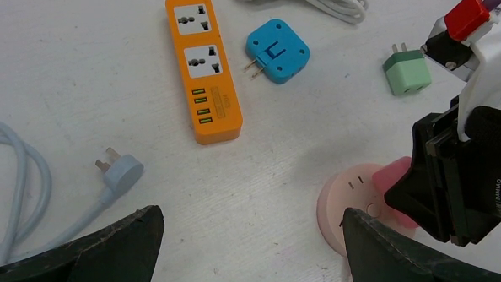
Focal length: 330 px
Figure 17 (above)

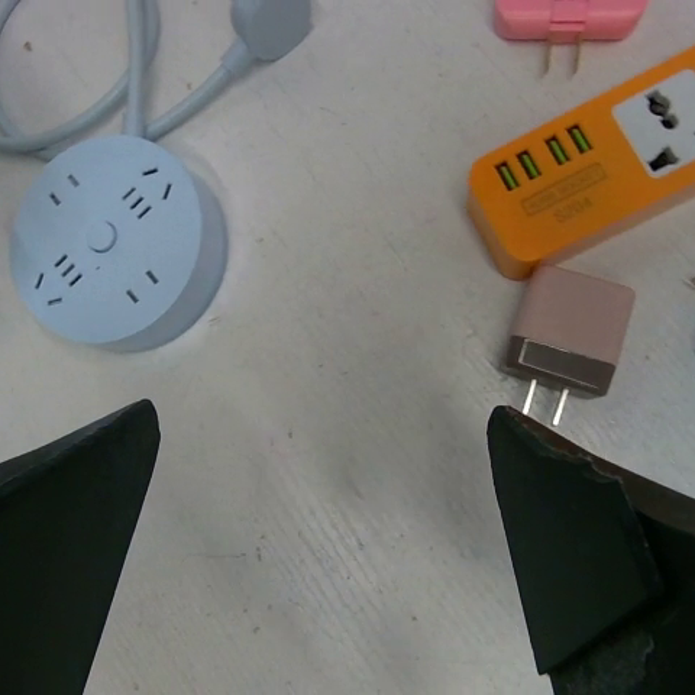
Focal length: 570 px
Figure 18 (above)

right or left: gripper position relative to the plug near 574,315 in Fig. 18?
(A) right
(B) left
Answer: B
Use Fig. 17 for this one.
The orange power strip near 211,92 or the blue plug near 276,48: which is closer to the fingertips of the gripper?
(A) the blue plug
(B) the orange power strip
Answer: B
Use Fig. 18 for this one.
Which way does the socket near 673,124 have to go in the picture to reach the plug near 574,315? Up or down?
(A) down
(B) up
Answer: A
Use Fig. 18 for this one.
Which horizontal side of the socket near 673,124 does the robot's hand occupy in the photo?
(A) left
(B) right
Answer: A
